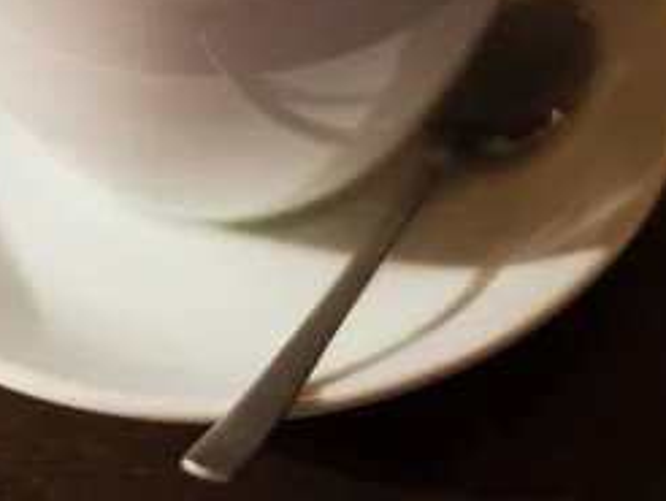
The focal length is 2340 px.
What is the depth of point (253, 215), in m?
0.36
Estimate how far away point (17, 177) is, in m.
0.37
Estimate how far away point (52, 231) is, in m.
0.36
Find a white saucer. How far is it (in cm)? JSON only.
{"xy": [144, 274], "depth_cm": 35.5}
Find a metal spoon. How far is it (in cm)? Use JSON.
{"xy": [453, 139], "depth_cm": 37.0}
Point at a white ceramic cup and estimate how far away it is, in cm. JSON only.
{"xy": [269, 33], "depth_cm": 31.9}
